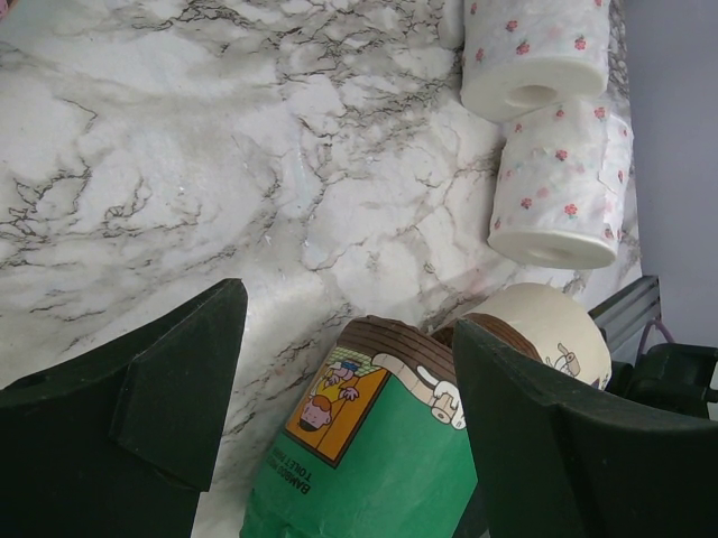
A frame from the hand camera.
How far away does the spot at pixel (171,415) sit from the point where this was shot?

87 millimeters

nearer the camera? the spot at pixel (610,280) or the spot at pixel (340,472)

The spot at pixel (340,472)

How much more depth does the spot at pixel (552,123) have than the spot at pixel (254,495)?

136 millimeters

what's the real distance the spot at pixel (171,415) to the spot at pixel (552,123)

376 millimeters

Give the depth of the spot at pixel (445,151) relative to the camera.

378 millimeters

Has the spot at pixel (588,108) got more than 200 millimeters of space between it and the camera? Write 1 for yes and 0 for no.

1

